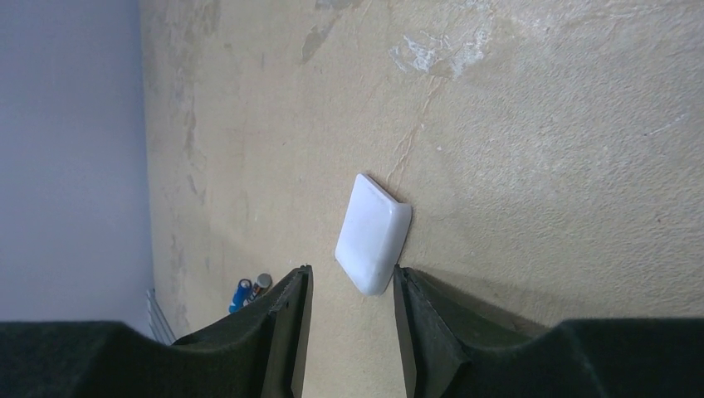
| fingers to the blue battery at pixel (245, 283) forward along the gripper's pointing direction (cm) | 6.8 |
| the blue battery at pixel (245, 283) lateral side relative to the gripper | left |
